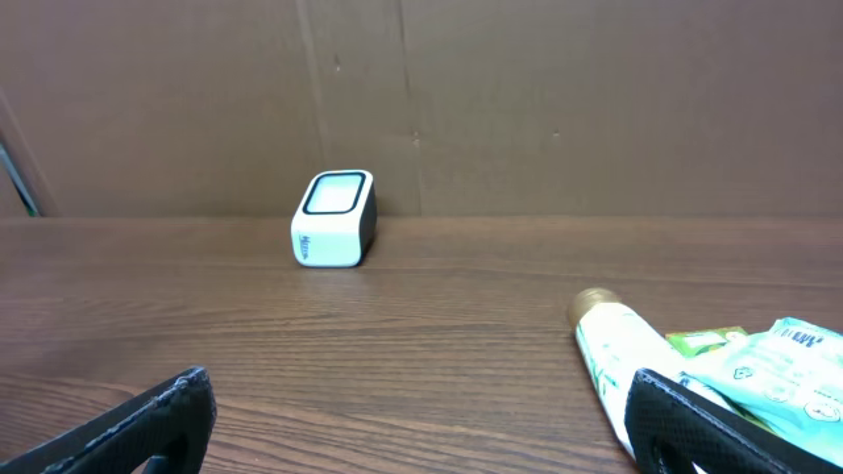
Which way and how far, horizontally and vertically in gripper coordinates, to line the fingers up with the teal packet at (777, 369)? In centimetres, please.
Right: 20.1 centimetres and down: 9.6 centimetres
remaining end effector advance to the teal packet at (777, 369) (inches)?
Approximately 4.5 inches
